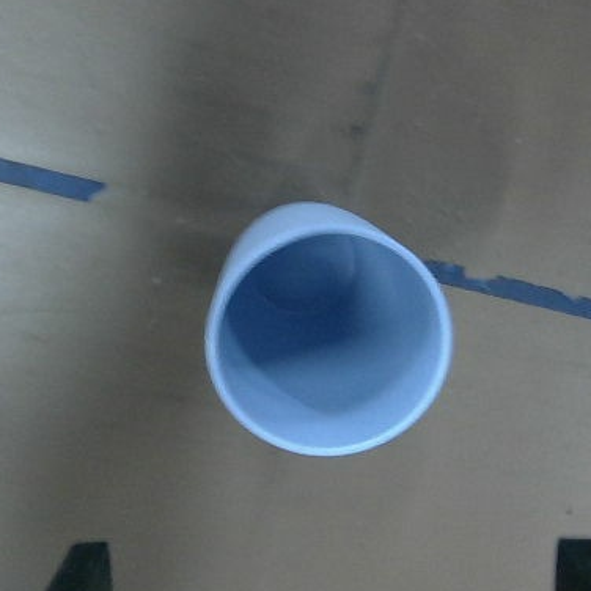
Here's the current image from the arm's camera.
Determine whether the blue cup @ (x=330, y=321) is within 8.8 cm of the end-effector fingertips. Answer: No.
